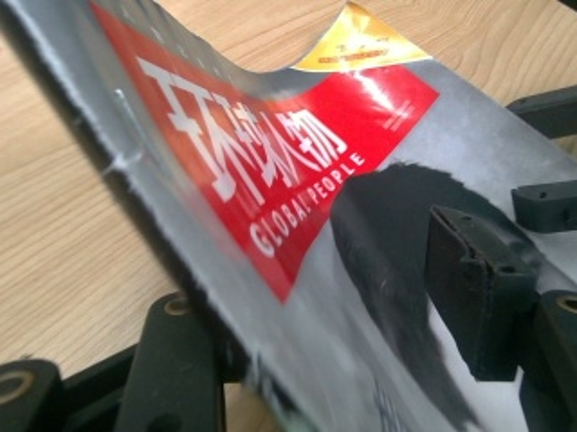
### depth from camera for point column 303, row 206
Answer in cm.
14.8 cm

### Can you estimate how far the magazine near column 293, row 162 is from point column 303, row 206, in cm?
1.9 cm

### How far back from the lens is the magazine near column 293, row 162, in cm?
15.5 cm

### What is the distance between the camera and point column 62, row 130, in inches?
6.3 in

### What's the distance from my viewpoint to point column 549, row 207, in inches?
5.8 in

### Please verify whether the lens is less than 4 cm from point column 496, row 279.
No

